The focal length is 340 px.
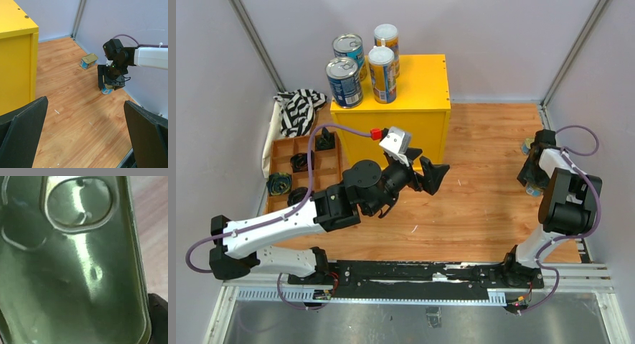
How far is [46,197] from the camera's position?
0.096 metres

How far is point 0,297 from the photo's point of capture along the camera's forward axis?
0.347ft

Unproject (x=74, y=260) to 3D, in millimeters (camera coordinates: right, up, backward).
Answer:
(-3, 0, -106)

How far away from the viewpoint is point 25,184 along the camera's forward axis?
94 millimetres

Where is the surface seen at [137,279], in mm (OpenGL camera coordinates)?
(18, -6, -114)

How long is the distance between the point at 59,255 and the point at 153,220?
7.6 cm

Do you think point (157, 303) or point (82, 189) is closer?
point (82, 189)

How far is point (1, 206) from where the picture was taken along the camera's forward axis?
9.6 centimetres

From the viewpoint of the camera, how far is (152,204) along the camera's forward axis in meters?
0.161

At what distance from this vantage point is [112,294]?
113 millimetres

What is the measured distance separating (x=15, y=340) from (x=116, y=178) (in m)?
0.061

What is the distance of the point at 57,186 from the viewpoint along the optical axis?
3.77 inches

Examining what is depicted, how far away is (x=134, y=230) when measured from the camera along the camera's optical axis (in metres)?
0.109

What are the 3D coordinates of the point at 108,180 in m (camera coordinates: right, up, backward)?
(0.007, 0.023, -0.097)

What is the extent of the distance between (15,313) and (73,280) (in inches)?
0.84

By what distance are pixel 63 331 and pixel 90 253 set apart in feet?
0.095

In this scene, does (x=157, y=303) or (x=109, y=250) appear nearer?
(x=109, y=250)

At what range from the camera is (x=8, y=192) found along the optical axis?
3.72 inches
